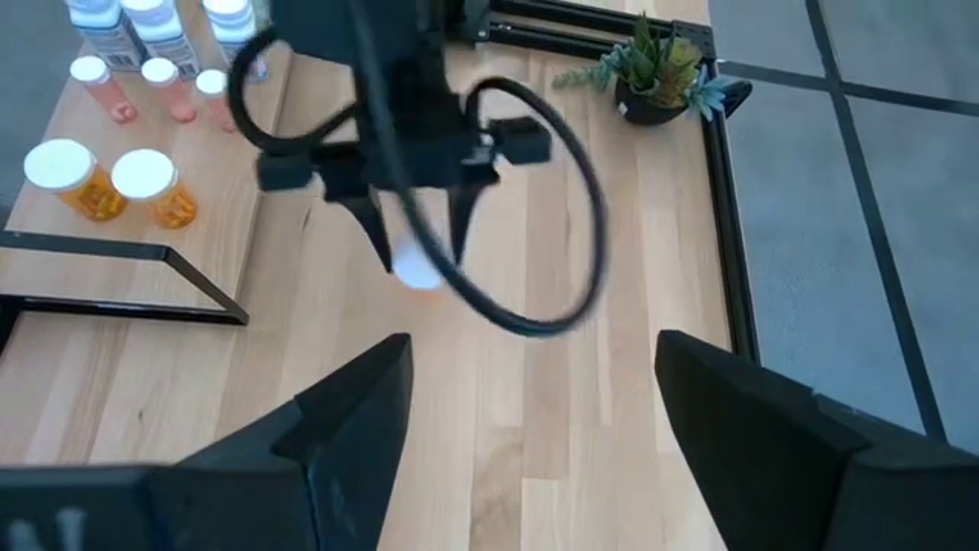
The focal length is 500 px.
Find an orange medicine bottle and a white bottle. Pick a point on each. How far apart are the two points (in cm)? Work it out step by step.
Orange medicine bottle: at (147, 182), depth ~ 39.7 cm
White bottle: at (117, 54), depth ~ 47.1 cm
Gap in the image plane ~ 16.0 cm
Depth gap = 47.1 - 39.7 = 7.4 cm
Distance = sqrt(gap in the image plane**2 + depth gap**2) = sqrt(16.0**2 + 7.4**2) = 17.6 cm
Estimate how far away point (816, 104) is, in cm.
197.8
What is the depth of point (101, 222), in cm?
44.5
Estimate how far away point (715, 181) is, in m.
0.634
